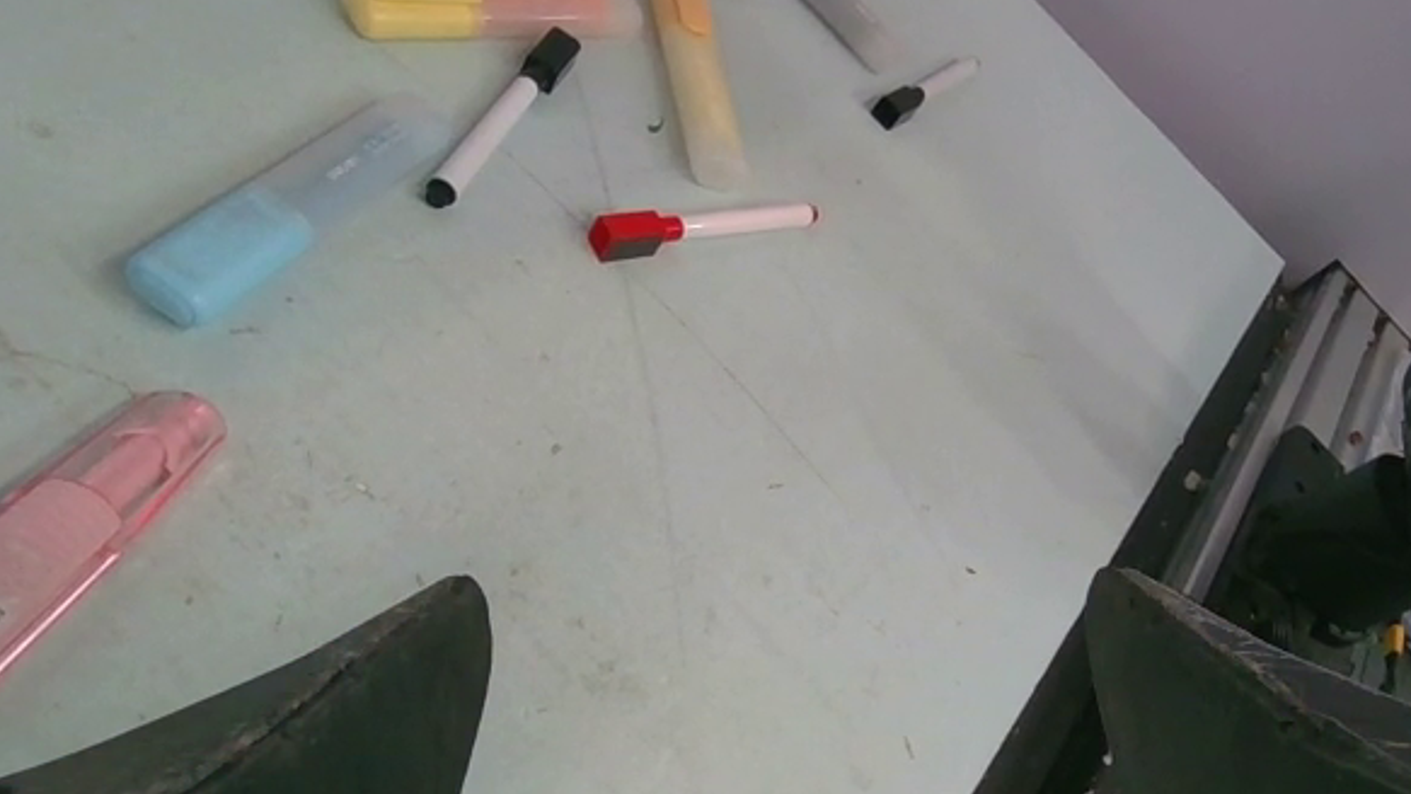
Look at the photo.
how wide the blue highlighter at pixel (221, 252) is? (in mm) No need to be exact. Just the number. 25
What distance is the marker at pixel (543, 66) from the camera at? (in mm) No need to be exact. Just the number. 379
